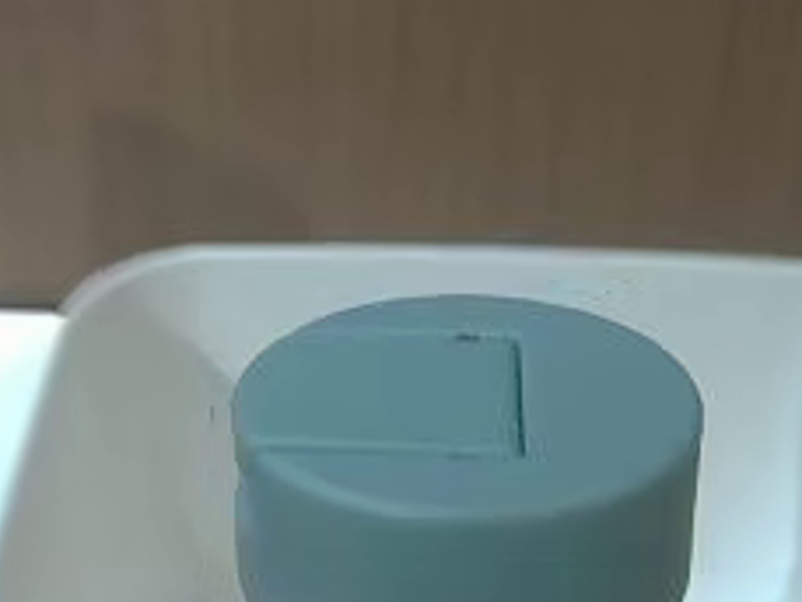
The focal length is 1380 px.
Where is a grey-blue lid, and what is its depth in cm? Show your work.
Pixel: (464, 491)
Opposite edges: (239, 497), (691, 497)
Span in pixels = 691 − 239 = 452 px
Actual span ≈ 4.1 cm
Depth = focal length × actual span ÷ span in pixels = 1380 × 4.1 ÷ 452 = 12.5 cm
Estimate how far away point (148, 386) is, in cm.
31.4
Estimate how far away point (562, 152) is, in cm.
43.6
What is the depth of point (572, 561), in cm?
11.8
